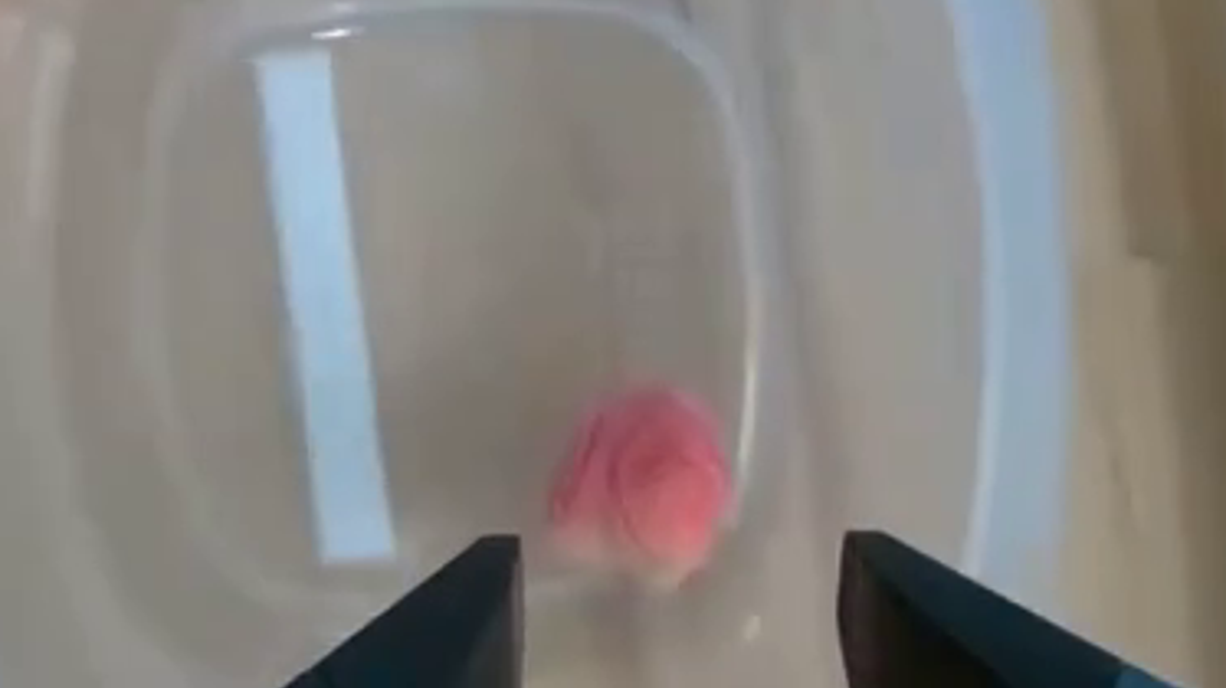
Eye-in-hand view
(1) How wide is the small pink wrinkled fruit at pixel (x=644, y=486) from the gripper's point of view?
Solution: 3 cm
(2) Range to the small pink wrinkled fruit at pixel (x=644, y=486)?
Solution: 19 cm
